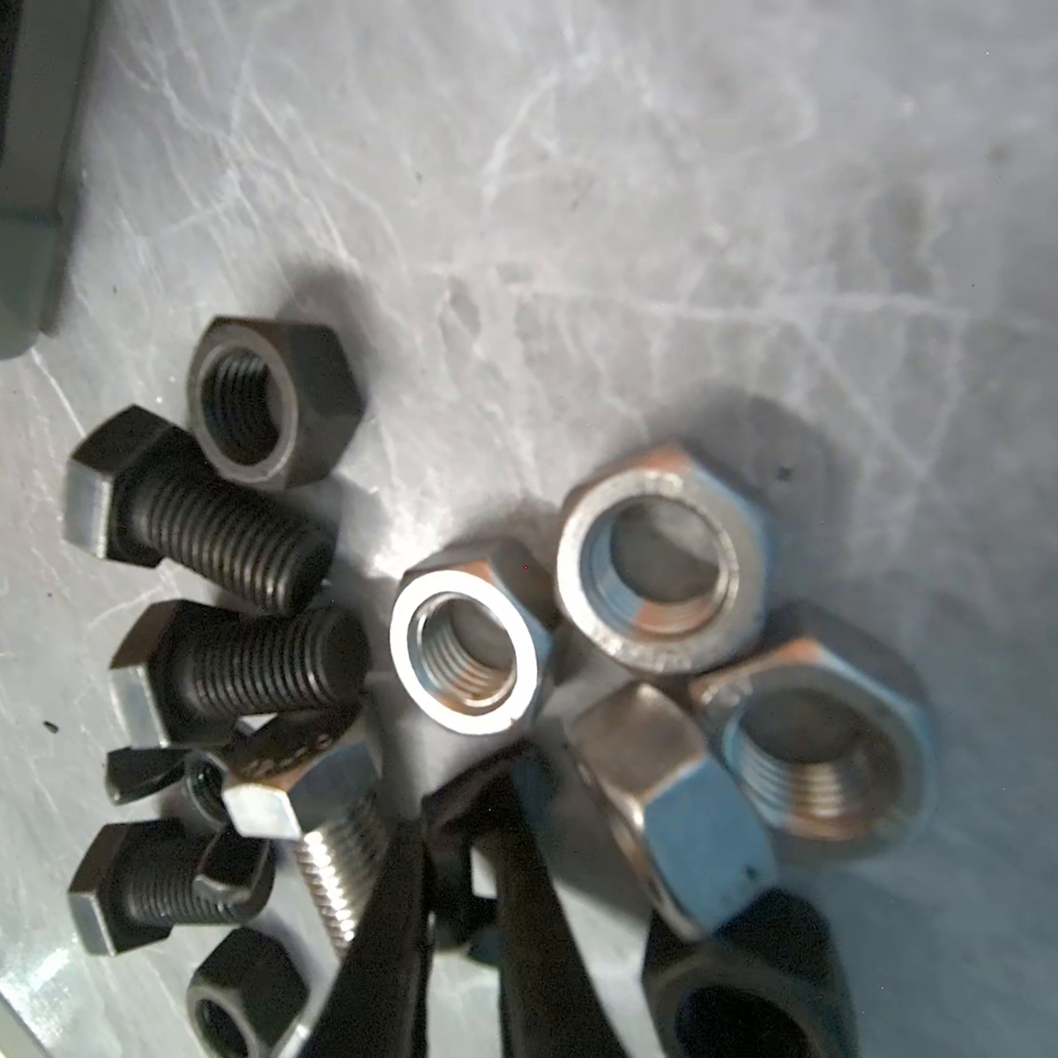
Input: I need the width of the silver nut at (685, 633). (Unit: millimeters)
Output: 23mm.
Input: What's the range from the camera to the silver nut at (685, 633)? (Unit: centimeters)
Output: 7.0cm.
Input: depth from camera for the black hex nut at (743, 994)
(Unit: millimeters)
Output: 78mm.
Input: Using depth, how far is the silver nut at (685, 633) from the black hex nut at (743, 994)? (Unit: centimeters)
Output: 4.8cm.
